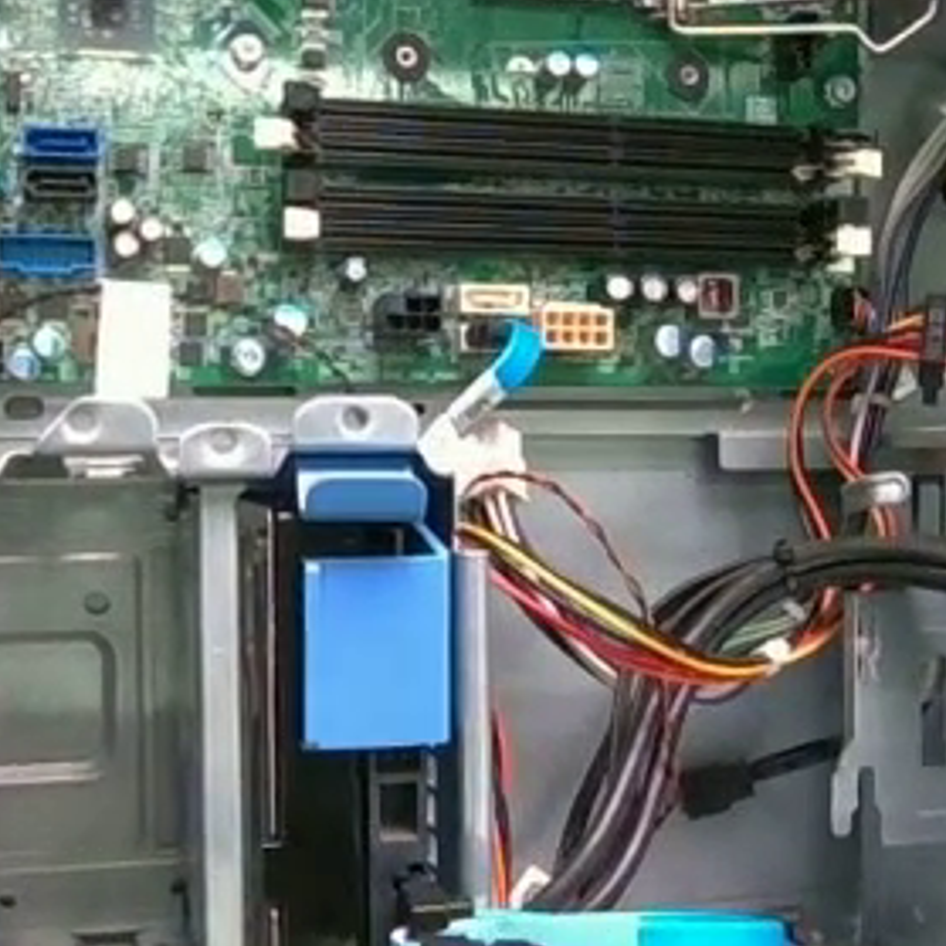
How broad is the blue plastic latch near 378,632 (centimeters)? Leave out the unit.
2.1
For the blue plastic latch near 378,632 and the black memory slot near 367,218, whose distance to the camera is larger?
black memory slot
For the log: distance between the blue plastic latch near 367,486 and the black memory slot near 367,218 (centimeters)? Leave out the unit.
15.8
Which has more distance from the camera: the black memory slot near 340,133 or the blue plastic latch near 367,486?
black memory slot
